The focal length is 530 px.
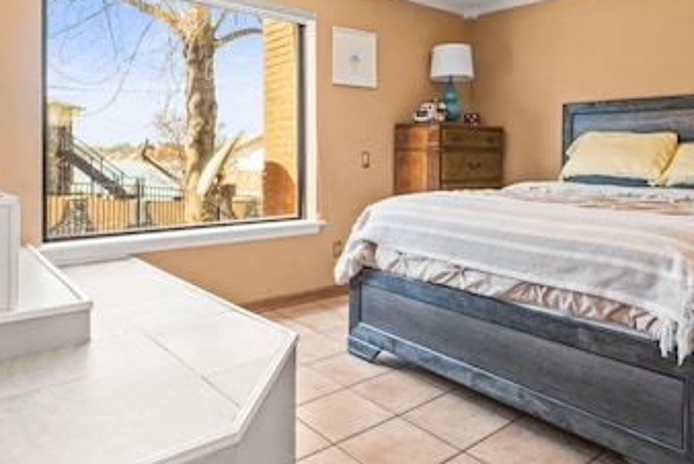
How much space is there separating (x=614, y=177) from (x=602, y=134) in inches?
16.6

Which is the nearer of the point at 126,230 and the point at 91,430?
the point at 91,430

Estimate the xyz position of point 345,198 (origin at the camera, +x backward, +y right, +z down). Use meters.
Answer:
(-4.01, 0.00, -0.28)

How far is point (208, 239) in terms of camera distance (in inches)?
131

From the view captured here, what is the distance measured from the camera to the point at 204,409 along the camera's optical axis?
1270 mm

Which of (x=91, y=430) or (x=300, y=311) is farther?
(x=300, y=311)

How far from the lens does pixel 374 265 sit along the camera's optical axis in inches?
104

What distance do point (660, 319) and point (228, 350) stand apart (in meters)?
1.30

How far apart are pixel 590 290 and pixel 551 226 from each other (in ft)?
1.02

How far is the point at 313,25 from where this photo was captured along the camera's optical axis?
3619 mm

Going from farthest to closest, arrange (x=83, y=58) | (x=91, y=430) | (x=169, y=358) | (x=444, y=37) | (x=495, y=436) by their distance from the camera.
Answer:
(x=444, y=37) > (x=83, y=58) > (x=495, y=436) > (x=169, y=358) > (x=91, y=430)

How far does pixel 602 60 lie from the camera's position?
373 cm

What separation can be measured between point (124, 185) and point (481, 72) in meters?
3.13

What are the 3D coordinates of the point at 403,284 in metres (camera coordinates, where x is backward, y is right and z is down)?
(-2.51, 0.27, 0.23)

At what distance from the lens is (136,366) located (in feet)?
5.04

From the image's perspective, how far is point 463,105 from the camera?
4695mm

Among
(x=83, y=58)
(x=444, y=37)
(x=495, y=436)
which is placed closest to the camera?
(x=495, y=436)

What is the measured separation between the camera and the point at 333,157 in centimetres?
388

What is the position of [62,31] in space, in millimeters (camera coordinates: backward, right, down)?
(-2875, -1584, -1133)

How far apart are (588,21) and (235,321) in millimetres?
3478

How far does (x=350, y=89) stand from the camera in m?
3.89

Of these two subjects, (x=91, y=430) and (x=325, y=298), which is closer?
(x=91, y=430)

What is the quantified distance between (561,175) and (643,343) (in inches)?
91.5
